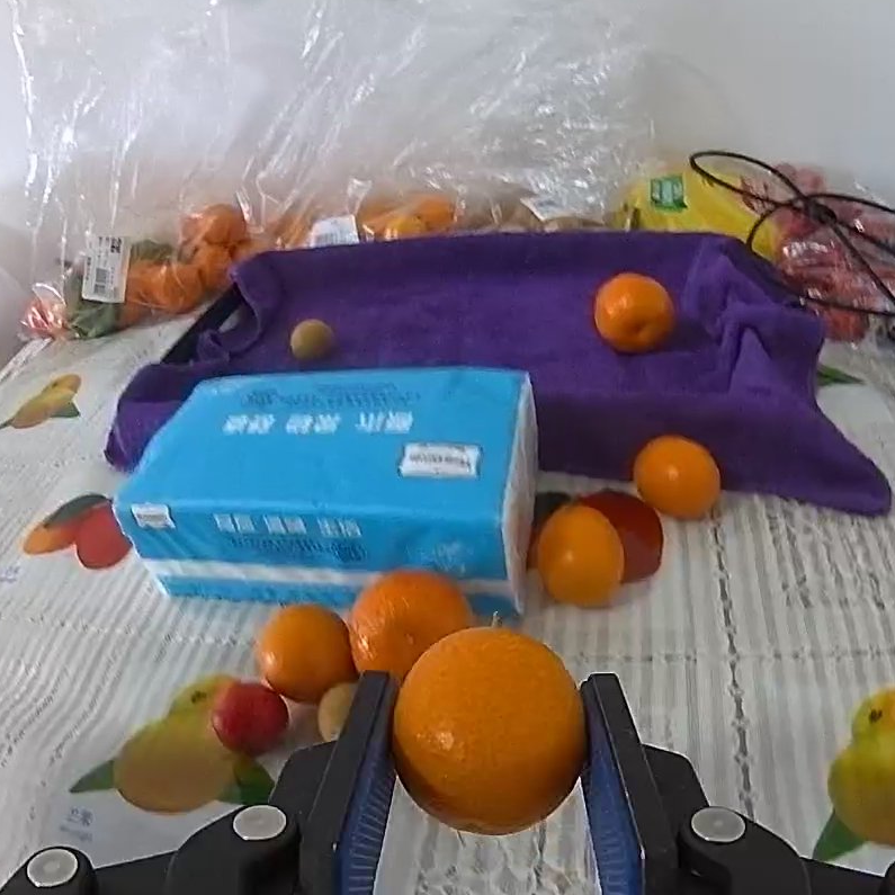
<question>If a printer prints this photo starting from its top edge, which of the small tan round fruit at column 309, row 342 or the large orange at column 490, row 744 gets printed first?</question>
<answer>the small tan round fruit</answer>
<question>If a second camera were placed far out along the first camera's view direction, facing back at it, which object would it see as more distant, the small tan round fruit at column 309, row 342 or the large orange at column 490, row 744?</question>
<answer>the large orange</answer>
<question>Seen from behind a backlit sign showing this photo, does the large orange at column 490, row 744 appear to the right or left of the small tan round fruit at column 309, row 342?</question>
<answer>left</answer>
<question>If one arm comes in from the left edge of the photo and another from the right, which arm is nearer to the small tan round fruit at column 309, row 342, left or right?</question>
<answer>left</answer>
